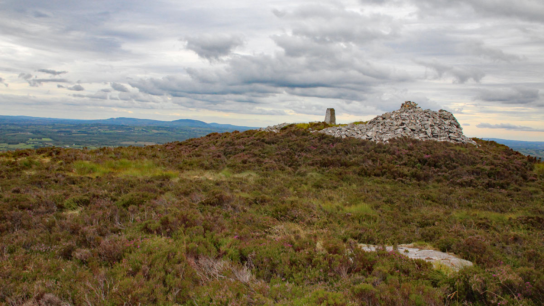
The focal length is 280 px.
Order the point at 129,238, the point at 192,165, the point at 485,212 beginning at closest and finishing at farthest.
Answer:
the point at 129,238
the point at 485,212
the point at 192,165

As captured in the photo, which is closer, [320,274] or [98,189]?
[320,274]

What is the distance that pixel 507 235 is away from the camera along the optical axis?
6598 mm

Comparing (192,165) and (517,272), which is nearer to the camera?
(517,272)

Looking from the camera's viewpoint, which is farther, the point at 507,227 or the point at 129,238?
the point at 507,227

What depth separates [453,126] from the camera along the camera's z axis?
72.8 ft

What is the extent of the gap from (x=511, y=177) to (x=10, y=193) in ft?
66.4

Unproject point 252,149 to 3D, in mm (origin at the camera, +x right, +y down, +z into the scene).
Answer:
(-1383, -238, 19844)

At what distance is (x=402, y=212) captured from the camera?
938 cm

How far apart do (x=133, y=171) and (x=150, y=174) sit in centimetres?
119

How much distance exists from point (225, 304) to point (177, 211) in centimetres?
412

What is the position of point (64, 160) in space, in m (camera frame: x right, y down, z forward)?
(-11.03, 0.37, 15.05)

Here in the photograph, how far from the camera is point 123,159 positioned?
16.2m

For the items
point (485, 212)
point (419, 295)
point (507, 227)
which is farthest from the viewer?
point (485, 212)

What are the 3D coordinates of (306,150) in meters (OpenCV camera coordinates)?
(2.35, -0.20, 19.22)

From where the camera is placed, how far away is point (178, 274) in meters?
4.62

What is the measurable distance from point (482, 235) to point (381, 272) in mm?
3428

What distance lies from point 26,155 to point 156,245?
1561cm

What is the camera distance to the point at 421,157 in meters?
16.0

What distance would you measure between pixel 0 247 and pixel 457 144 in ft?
73.4

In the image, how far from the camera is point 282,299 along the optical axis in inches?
152

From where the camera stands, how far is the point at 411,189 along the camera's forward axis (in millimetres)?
12562

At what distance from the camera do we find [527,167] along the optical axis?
50.3ft
